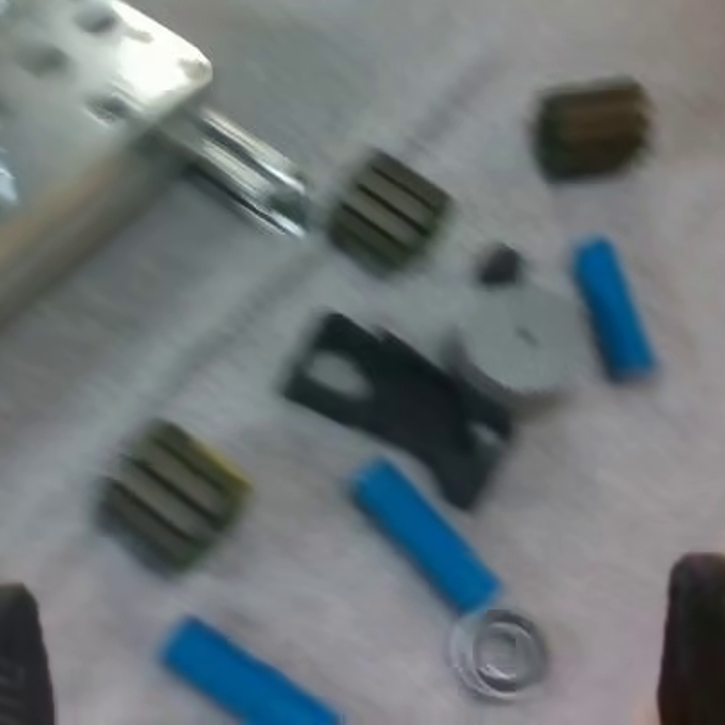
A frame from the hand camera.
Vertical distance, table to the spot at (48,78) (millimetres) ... 53
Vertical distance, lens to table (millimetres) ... 367
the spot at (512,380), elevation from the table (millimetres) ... 26
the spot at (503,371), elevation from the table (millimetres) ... 26
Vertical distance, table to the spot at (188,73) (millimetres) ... 54
